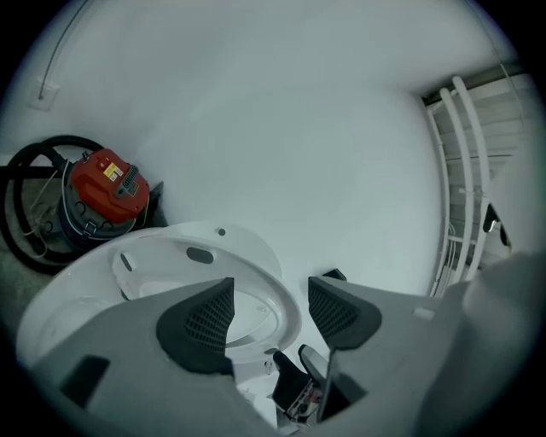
**camera to the spot at (357, 213) distance pls
(Unit: inches) Answer in a sentence.**
Seen from the camera, the spot at (357, 213) lies at a depth of 25.7 in.

**How far does the camera sit from the spot at (312, 194), in inches? Answer in a sentence.**
Measured from the camera, the spot at (312, 194) is 24.2 in away.

**What's the distance from my viewpoint to the spot at (235, 107), in inches? Answer in a sentence.**
The camera depth at the spot at (235, 107) is 20.4 in.

